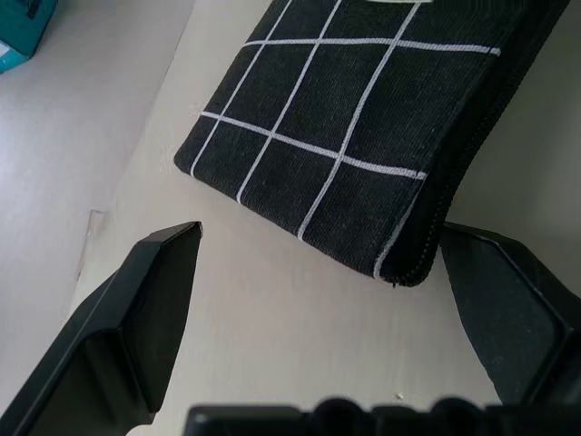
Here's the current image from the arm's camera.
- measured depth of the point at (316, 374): 11.9cm
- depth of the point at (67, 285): 21.4cm
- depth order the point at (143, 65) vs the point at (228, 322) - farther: the point at (143, 65)
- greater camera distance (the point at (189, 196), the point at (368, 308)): the point at (189, 196)
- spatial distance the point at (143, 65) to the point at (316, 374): 23.8cm
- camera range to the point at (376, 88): 11.3cm
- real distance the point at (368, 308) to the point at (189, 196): 11.1cm
